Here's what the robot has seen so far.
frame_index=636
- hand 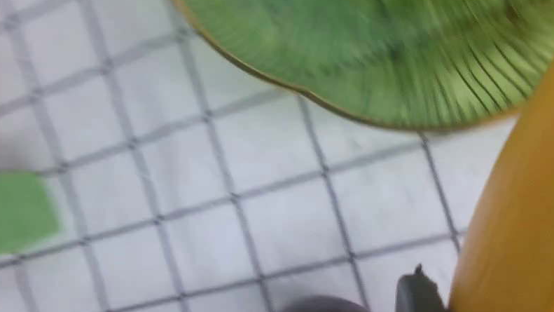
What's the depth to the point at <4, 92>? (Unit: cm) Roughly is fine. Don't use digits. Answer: thirty-five centimetres
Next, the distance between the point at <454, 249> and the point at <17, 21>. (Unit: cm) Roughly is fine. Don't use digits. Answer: twenty-five centimetres
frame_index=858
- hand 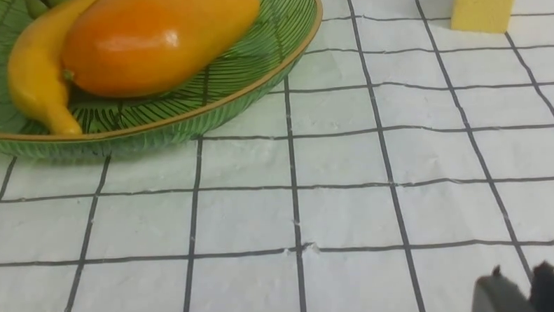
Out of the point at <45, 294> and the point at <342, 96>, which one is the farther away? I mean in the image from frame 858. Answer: the point at <342, 96>
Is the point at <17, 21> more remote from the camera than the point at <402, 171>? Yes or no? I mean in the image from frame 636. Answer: yes
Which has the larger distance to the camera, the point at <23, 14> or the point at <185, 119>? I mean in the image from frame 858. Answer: the point at <23, 14>
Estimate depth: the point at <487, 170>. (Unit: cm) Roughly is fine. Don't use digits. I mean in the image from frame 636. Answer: twenty-seven centimetres
